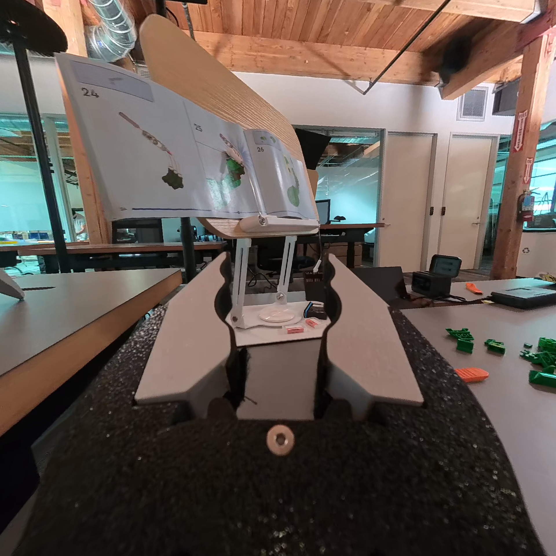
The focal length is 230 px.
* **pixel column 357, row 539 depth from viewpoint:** 3.8 centimeters
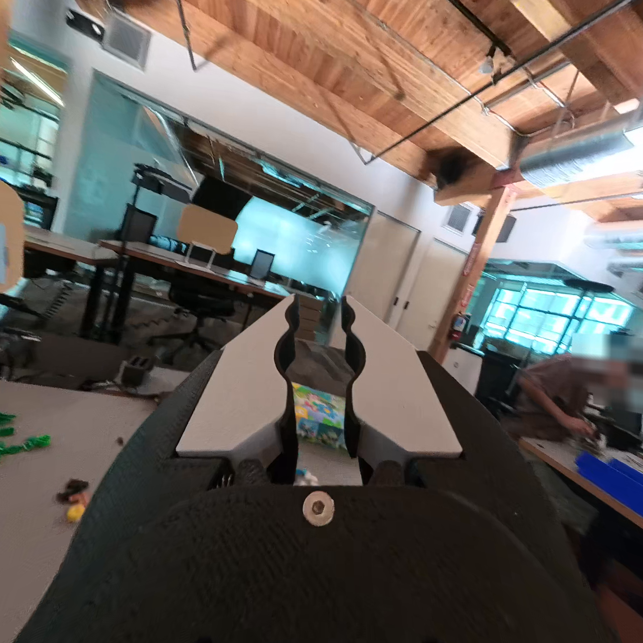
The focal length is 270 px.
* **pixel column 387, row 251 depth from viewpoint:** 457.9 centimeters
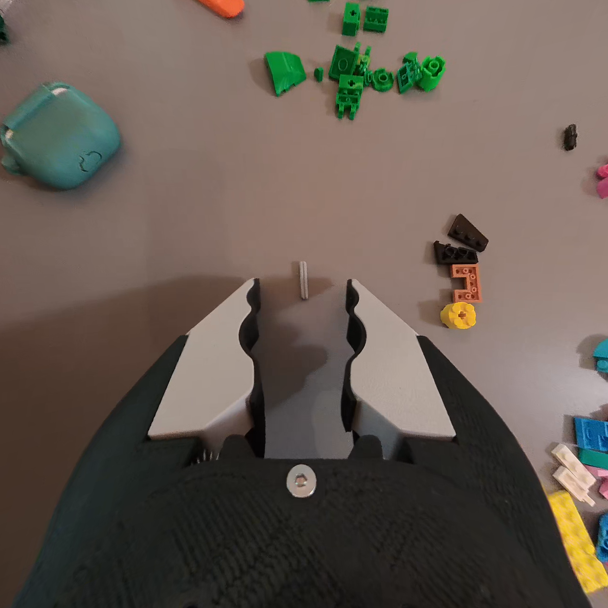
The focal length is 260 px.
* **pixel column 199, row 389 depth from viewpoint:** 7.3 centimeters
